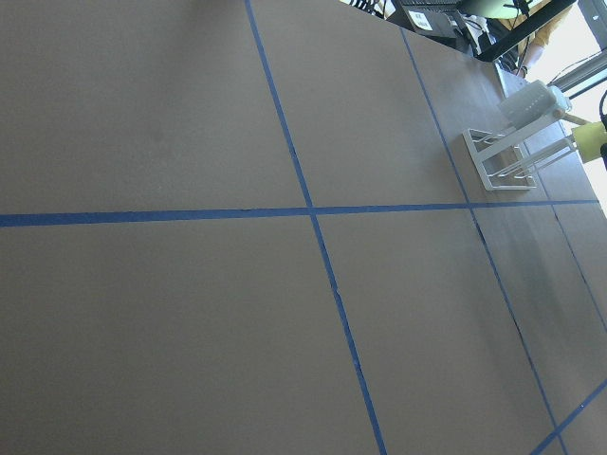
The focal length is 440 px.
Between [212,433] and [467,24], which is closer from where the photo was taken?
[212,433]

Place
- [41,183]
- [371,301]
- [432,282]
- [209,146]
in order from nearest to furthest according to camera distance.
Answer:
[41,183]
[209,146]
[371,301]
[432,282]

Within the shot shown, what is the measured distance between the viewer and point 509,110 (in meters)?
0.84

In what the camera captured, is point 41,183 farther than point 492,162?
No

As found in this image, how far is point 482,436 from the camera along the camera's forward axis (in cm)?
58.6

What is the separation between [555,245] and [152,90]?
0.92 meters

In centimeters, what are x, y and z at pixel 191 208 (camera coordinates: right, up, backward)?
(-11.2, 2.2, -43.7)

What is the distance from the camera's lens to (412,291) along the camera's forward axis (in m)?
0.61

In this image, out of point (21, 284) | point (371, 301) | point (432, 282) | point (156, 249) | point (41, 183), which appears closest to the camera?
point (21, 284)

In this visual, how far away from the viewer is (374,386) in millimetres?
500

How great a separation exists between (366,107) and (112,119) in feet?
1.36

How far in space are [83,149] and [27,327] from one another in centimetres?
16.0

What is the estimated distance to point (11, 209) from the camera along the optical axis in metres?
0.34

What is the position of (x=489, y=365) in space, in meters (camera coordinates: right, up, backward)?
(0.277, -0.202, -0.658)

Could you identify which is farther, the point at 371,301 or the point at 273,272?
the point at 371,301

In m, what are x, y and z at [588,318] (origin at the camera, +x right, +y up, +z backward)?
(0.619, -0.191, -0.956)

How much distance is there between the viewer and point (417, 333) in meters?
0.58

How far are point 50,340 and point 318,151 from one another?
1.270 ft

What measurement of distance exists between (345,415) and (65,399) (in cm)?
26.9

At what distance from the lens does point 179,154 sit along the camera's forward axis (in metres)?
0.45

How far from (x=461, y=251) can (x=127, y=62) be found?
55.9 centimetres

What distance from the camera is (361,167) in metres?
0.64

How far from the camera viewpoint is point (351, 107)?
680 millimetres
